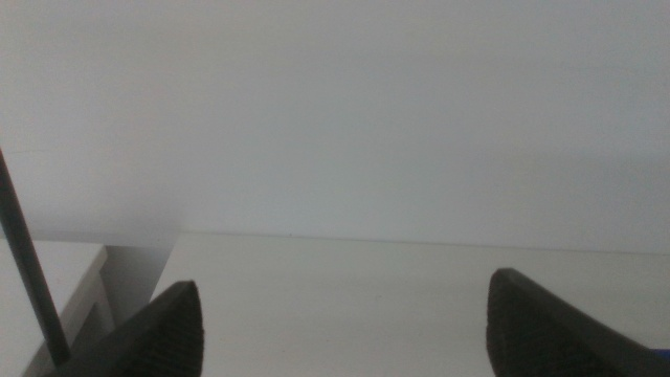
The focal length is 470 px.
distance to the spot at (x=518, y=223) minus distance to the spot at (x=207, y=50) (cm) ... 12.2
lens-to-spot at (x=540, y=25) distance (cm) ... 56.4
depth reading for the spot at (x=387, y=43) (cm) ... 57.8
sensor-to-spot at (x=637, y=283) distance (cm) ... 66.8
closer to viewer the spot at (x=499, y=330) vs the spot at (x=25, y=17) ... spot at (x=499, y=330)
